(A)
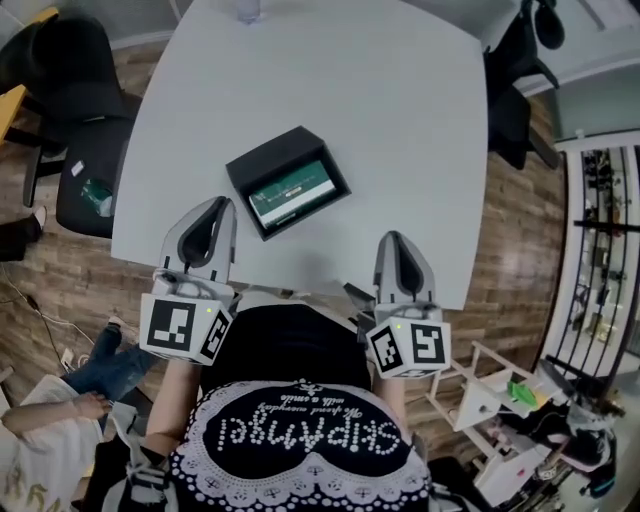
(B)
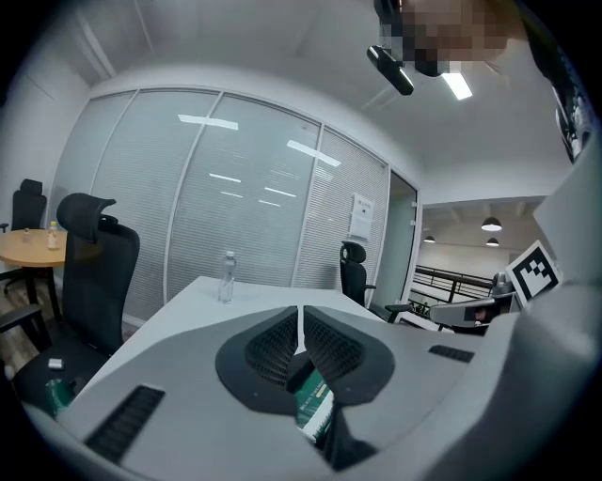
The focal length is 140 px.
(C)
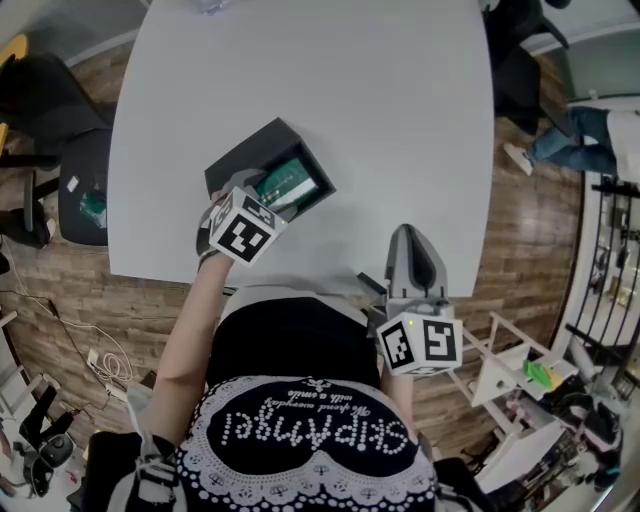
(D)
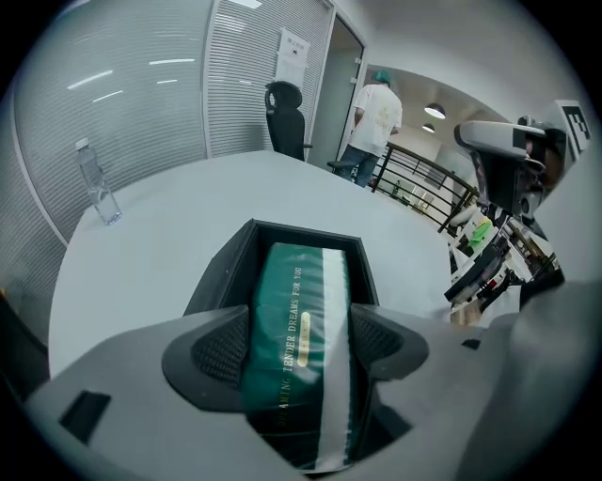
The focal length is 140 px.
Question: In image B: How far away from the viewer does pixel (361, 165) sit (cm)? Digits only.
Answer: 151.1

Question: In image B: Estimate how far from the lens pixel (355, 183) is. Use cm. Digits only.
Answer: 148.0

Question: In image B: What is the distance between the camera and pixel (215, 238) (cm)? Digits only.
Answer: 103.7

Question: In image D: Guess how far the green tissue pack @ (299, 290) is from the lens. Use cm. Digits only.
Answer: 9.6

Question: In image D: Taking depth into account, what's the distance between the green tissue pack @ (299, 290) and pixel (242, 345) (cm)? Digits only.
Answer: 5.1

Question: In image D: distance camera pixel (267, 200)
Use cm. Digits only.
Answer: 35.3

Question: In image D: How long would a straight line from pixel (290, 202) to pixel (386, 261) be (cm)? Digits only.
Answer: 26.5

